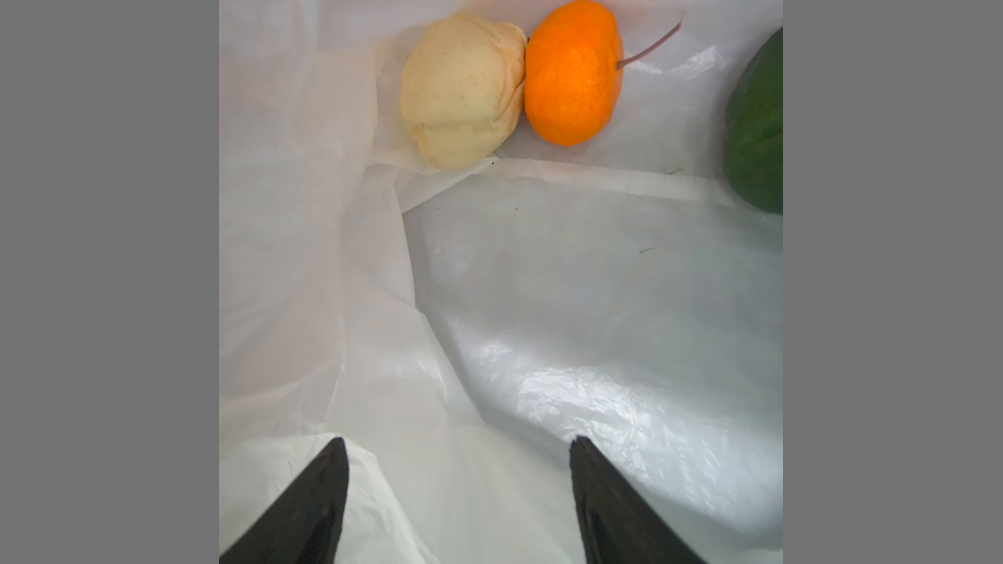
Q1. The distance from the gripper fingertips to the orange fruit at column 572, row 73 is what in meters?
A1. 0.159 m.

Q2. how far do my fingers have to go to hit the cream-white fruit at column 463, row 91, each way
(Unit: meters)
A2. It's 0.004 m to the right, 0.092 m up and 0.119 m forward.

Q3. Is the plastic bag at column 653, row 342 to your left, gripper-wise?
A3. No

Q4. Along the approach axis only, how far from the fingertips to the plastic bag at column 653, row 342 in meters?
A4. 0.082 m forward.

